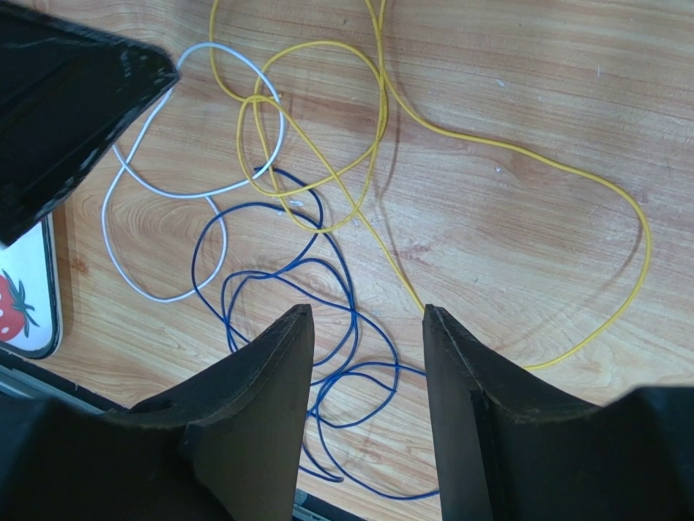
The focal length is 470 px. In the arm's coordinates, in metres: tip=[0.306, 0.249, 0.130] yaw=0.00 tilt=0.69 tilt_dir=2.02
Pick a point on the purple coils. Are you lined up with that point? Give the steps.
Purple coils: pixel (280, 275)
Where the gripper would land, going straight down: (440, 240)
Offset right in the image ~ -0.100 m
Offset up in the image ~ -0.030 m
Image right, in the arm's axes = (cos(yaw), sin(yaw)) = (cos(0.00), sin(0.00)) = (1.000, 0.000)
Image up, in the arm's axes = (-sin(yaw), cos(yaw)) = (0.000, 1.000)
Move = offset right * image right + offset up * image up = -0.100 * (1.000, 0.000) + (-0.030) * (0.000, 1.000) = (-0.100, -0.030) m
New position = tip + move = (0.306, 0.249) + (-0.100, -0.030) = (0.206, 0.219) m
Length of the move = sqrt((-0.100)**2 + (-0.030)**2) = 0.104 m
Lined up (within 0.02 m)? 0.104 >= 0.02, so no
